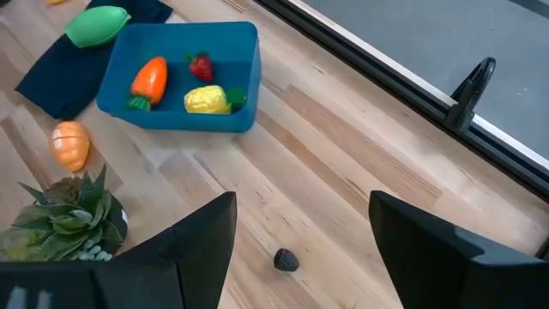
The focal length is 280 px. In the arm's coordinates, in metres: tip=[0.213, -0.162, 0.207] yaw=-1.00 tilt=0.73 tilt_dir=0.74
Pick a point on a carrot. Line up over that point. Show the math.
Carrot: at (149, 81)
Spot straight below the gripper: (317, 240)
Offset right in the image ≈ -0.211 m
Offset up in the image ≈ 0.197 m
Image right, in the arm's axes = (cos(yaw), sin(yaw)) = (cos(-1.00), sin(-1.00)) = (0.540, -0.841)
Image up, in the arm's axes = (-sin(yaw), cos(yaw)) = (0.841, 0.540)
Move = offset right × image right + offset up × image up = -0.211 × (0.540, -0.841) + 0.197 × (0.841, 0.540) = (0.052, 0.284) m
New position = tip + move = (0.213, -0.162) + (0.052, 0.284) = (0.265, 0.122) m
Distance to move = √(0.052² + 0.284²) = 0.289 m
Lined up to begin with (within 0.02 m)? 0.289 ≥ 0.02, so no
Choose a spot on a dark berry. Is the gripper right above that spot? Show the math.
Dark berry: at (286, 263)
Spot straight below the gripper: (317, 240)
Offset right in the image ≈ -0.032 m
Offset up in the image ≈ -0.024 m
Image right, in the arm's axes = (cos(yaw), sin(yaw)) = (cos(-1.00), sin(-1.00)) = (0.540, -0.841)
Image up, in the arm's axes = (-sin(yaw), cos(yaw)) = (0.841, 0.540)
Move = offset right × image right + offset up × image up = -0.032 × (0.540, -0.841) + (-0.024) × (0.841, 0.540) = (-0.037, 0.014) m
New position = tip + move = (0.213, -0.162) + (-0.037, 0.014) = (0.176, -0.148) m
Distance to move = √((-0.037)² + 0.014²) = 0.040 m
Lined up (within 0.02 m)? 0.040 ≥ 0.02, so no
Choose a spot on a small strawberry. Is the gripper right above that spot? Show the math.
Small strawberry: at (201, 68)
Spot straight below the gripper: (317, 240)
Offset right in the image ≈ -0.144 m
Offset up in the image ≈ 0.217 m
Image right, in the arm's axes = (cos(yaw), sin(yaw)) = (cos(-1.00), sin(-1.00)) = (0.540, -0.841)
Image up, in the arm's axes = (-sin(yaw), cos(yaw)) = (0.841, 0.540)
Move = offset right × image right + offset up × image up = -0.144 × (0.540, -0.841) + 0.217 × (0.841, 0.540) = (0.105, 0.238) m
New position = tip + move = (0.213, -0.162) + (0.105, 0.238) = (0.318, 0.076) m
Distance to move = √(0.105² + 0.238²) = 0.260 m
Lined up (within 0.02 m)? 0.260 ≥ 0.02, so no
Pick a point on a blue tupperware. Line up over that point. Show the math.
Blue tupperware: at (147, 41)
Spot straight below the gripper: (317, 240)
Offset right in the image ≈ -0.219 m
Offset up in the image ≈ 0.257 m
Image right, in the arm's axes = (cos(yaw), sin(yaw)) = (cos(-1.00), sin(-1.00)) = (0.540, -0.841)
Image up, in the arm's axes = (-sin(yaw), cos(yaw)) = (0.841, 0.540)
Move = offset right × image right + offset up × image up = -0.219 × (0.540, -0.841) + 0.257 × (0.841, 0.540) = (0.098, 0.323) m
New position = tip + move = (0.213, -0.162) + (0.098, 0.323) = (0.311, 0.161) m
Distance to move = √(0.098² + 0.323²) = 0.338 m
Lined up to begin with (within 0.02 m)? 0.338 ≥ 0.02, so no
